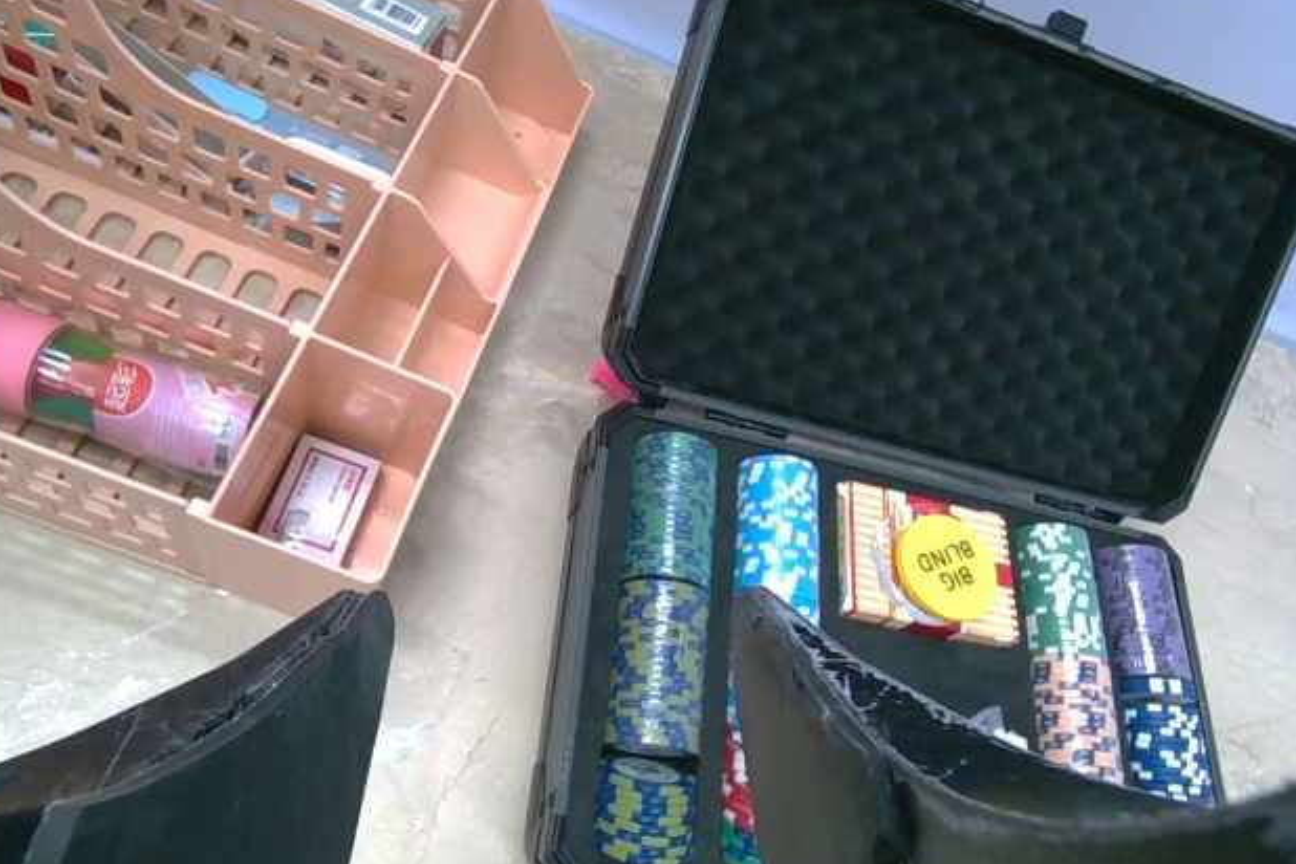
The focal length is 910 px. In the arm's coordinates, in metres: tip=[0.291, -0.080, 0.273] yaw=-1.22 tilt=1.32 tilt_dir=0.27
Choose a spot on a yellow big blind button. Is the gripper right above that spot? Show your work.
Yellow big blind button: at (946, 575)
Spot straight below the gripper: (390, 793)
Gap right in the image ≈ 0.226 m
Gap up in the image ≈ 0.091 m
Image right, in the arm's axes = (cos(yaw), sin(yaw)) = (cos(-1.22), sin(-1.22)) = (0.344, -0.939)
Image up, in the arm's axes = (-sin(yaw), cos(yaw)) = (0.939, 0.344)
Move = gap right × image right + gap up × image up = 0.226 × (0.344, -0.939) + 0.091 × (0.939, 0.344) = (0.163, -0.181) m
Goal = tip + move = (0.291, -0.080) + (0.163, -0.181) = (0.454, -0.261) m
Distance to move = √(0.163² + (-0.181)²) = 0.244 m
Lined up (within 0.02 m)? 0.244 ≥ 0.02, so no
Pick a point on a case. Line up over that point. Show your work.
Case: at (972, 227)
Spot straight below the gripper: (390, 793)
Gap right in the image ≈ 0.243 m
Gap up in the image ≈ 0.260 m
Image right, in the arm's axes = (cos(yaw), sin(yaw)) = (cos(-1.22), sin(-1.22)) = (0.344, -0.939)
Image up, in the arm's axes = (-sin(yaw), cos(yaw)) = (0.939, 0.344)
Move = gap right × image right + gap up × image up = 0.243 × (0.344, -0.939) + 0.260 × (0.939, 0.344) = (0.328, -0.139) m
Goal = tip + move = (0.291, -0.080) + (0.328, -0.139) = (0.619, -0.219) m
Distance to move = √(0.328² + (-0.139)²) = 0.356 m
Already lined up (within 0.02 m)? 0.356 ≥ 0.02, so no
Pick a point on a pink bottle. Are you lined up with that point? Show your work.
Pink bottle: at (32, 365)
Spot straight below the gripper: (390, 793)
Gap right in the image ≈ -0.159 m
Gap up in the image ≈ 0.145 m
Image right, in the arm's axes = (cos(yaw), sin(yaw)) = (cos(-1.22), sin(-1.22)) = (0.344, -0.939)
Image up, in the arm's axes = (-sin(yaw), cos(yaw)) = (0.939, 0.344)
Move = gap right × image right + gap up × image up = -0.159 × (0.344, -0.939) + 0.145 × (0.939, 0.344) = (0.081, 0.199) m
Goal = tip + move = (0.291, -0.080) + (0.081, 0.199) = (0.372, 0.119) m
Distance to move = √(0.081² + 0.199²) = 0.215 m
Lined up (within 0.02 m)? 0.215 ≥ 0.02, so no
